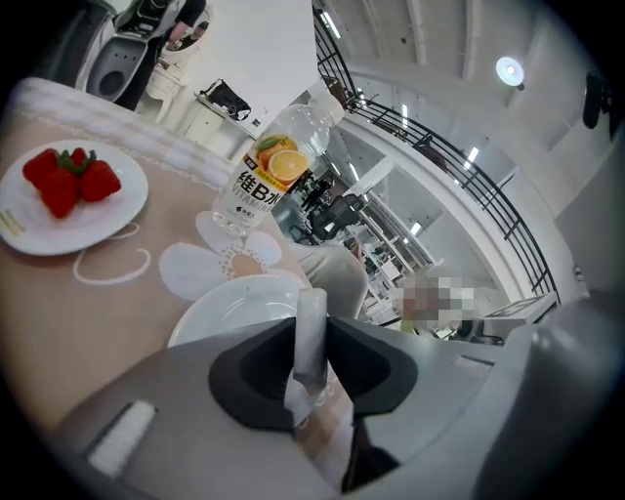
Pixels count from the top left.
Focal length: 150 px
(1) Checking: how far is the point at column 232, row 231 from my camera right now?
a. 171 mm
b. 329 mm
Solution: a
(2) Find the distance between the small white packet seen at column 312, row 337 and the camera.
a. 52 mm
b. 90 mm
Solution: b
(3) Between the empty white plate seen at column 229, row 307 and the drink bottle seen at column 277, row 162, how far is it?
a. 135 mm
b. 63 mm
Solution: a
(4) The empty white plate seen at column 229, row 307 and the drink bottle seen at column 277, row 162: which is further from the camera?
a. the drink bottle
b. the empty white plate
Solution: a
